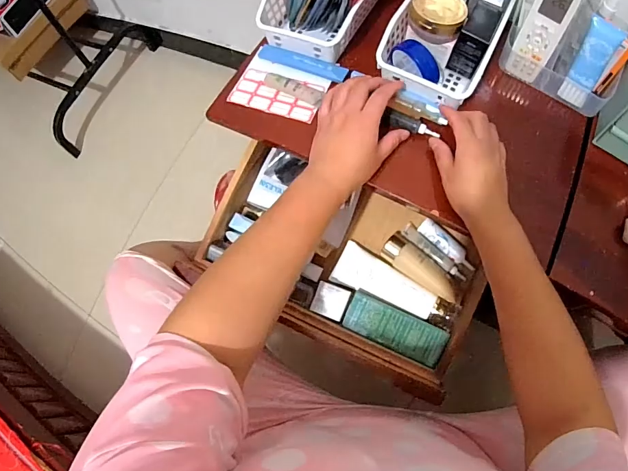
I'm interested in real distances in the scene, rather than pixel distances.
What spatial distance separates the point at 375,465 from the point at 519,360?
0.600ft

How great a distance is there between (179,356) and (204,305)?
0.057 m

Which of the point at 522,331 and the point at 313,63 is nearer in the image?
the point at 522,331

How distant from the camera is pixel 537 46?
0.456 metres

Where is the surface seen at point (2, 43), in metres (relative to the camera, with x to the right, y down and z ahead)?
(-0.994, -0.614, 0.953)

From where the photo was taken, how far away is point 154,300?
0.497 m

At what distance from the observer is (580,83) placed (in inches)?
18.09

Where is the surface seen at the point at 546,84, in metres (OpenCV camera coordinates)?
(0.316, -0.214, 0.492)

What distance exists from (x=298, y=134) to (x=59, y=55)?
120.3cm

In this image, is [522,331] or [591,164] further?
[591,164]

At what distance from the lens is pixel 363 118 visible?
0.446m

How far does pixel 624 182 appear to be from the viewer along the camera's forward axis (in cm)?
44.8

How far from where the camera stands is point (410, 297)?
1.776ft

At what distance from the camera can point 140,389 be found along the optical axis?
28.3 cm

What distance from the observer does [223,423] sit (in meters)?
0.298

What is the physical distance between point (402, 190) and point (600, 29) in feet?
1.134

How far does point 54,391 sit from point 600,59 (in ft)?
3.690

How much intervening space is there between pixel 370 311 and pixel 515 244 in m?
0.217

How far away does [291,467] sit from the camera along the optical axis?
0.271 meters

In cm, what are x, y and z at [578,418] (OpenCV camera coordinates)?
(24.4, 16.8, 30.7)

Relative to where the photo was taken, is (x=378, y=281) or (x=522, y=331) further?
(x=378, y=281)
